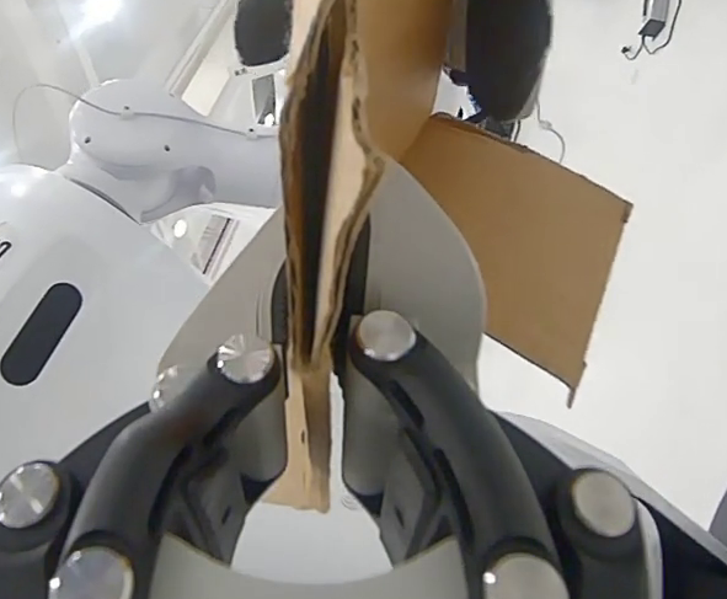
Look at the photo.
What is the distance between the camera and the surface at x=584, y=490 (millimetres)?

78

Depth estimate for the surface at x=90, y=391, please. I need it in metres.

0.366

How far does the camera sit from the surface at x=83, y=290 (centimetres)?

38.3

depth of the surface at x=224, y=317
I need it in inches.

4.1

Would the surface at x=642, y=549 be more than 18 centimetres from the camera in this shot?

No

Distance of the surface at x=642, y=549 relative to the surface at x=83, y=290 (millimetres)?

377

